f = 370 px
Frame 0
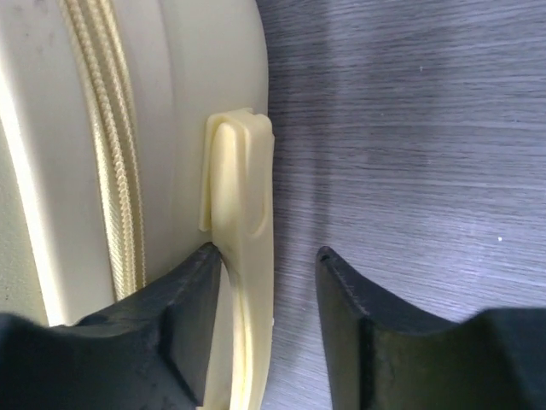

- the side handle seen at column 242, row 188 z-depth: 138 mm
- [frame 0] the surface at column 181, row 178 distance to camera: 130 mm
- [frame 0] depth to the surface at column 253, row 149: 136 mm
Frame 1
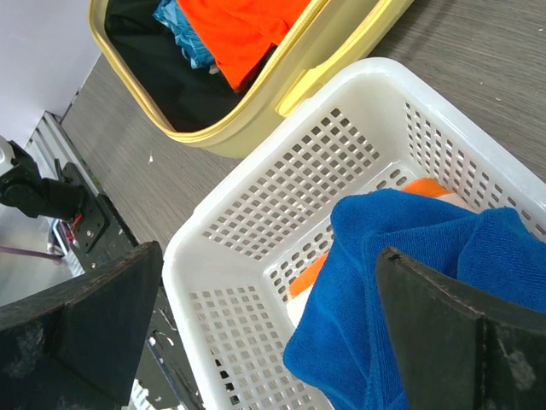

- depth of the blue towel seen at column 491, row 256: 176 mm
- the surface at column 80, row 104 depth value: 740 mm
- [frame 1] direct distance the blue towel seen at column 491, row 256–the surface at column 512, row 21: 254 mm
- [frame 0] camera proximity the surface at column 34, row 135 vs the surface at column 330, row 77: The surface at column 34, row 135
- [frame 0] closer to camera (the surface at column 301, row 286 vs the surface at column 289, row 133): The surface at column 289, row 133
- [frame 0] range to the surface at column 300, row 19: 175 mm
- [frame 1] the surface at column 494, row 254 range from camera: 176 mm
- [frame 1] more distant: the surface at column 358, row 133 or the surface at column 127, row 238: The surface at column 127, row 238
